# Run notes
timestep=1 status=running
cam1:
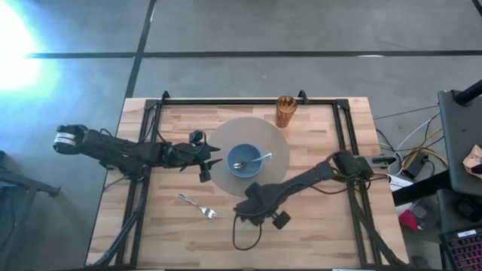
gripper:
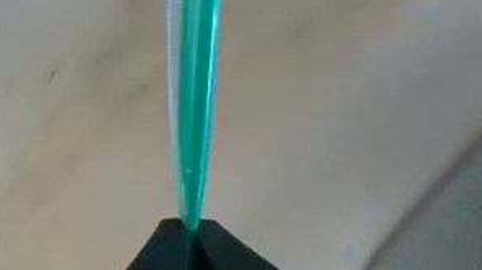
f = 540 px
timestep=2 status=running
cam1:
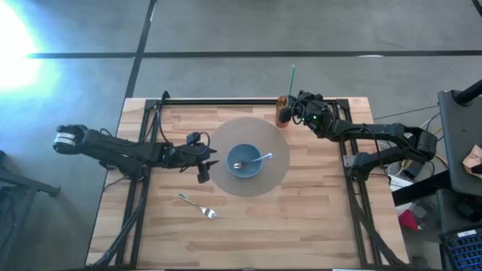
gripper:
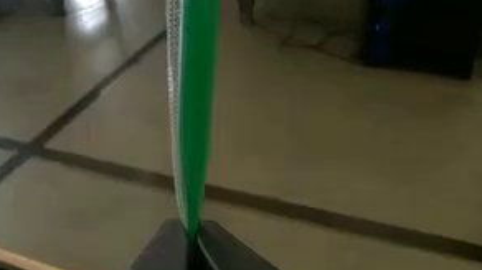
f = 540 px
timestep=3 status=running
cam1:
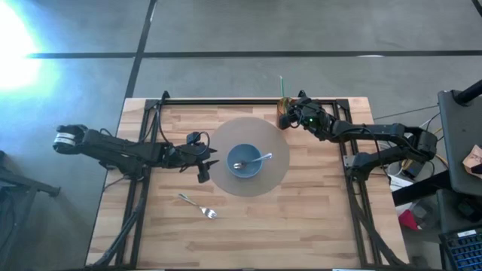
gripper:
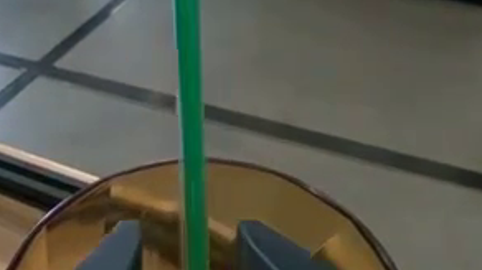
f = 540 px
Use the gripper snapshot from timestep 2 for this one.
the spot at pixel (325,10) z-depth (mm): 3107
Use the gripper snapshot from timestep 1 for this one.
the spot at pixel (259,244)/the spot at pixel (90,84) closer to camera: spot at pixel (90,84)
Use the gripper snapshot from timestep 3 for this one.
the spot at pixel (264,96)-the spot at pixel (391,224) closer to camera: spot at pixel (391,224)
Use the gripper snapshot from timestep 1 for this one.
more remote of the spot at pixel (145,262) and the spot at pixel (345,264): spot at pixel (345,264)
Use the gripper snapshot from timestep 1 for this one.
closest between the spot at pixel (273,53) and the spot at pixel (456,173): spot at pixel (273,53)
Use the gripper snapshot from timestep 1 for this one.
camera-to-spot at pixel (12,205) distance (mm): 130
